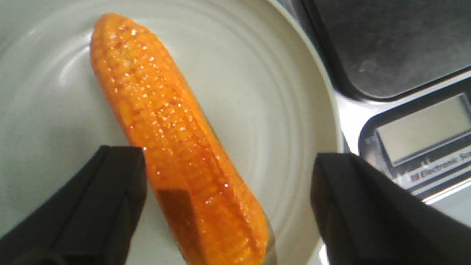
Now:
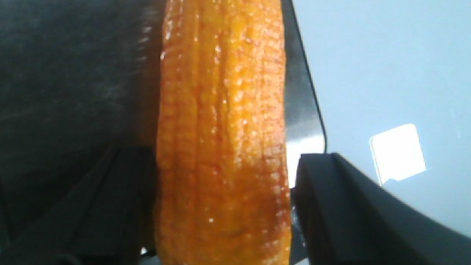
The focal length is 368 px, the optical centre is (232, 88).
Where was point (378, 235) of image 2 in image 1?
on the gripper
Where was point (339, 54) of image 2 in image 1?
out of view
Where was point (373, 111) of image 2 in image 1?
out of view
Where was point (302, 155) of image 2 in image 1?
on the gripper
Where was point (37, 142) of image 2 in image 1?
[340, 3]
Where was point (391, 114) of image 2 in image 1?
out of view
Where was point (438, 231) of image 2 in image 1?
on the gripper
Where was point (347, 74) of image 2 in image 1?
out of view
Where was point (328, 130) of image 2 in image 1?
out of view
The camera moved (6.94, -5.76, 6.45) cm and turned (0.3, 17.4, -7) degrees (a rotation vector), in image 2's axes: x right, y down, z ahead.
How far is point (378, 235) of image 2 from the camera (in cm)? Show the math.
Same point in image 1: it moves with the camera, so can't triangulate
Estimated depth ~ 7.8 cm
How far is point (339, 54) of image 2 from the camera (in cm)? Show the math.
Same point in image 1: out of view, so can't triangulate
Estimated depth ~ 24.3 cm
